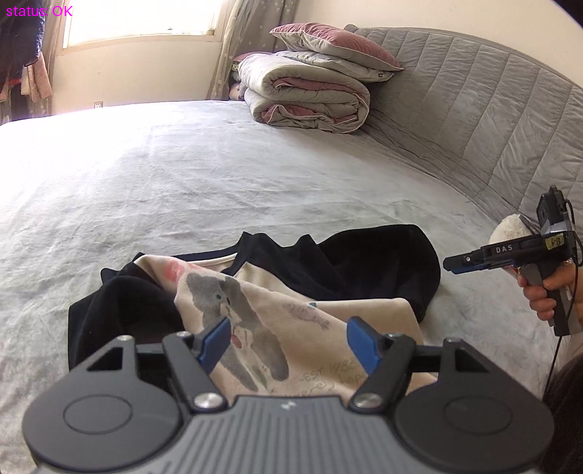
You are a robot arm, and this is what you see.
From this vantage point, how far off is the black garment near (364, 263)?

~38.3 cm.

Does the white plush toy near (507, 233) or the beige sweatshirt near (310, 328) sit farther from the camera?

The white plush toy.

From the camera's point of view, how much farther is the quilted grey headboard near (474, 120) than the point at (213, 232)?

~32.8 cm.

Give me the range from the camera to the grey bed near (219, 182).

~52.8 cm.

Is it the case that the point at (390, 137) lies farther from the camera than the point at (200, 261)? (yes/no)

Yes.

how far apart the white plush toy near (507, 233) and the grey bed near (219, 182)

~70.9 cm.

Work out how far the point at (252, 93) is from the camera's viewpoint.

~112.0 cm.

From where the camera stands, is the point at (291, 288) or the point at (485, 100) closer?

The point at (291, 288).

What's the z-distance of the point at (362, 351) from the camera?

~11.4 cm.

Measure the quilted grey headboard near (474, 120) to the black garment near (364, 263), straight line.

~83.5 cm.

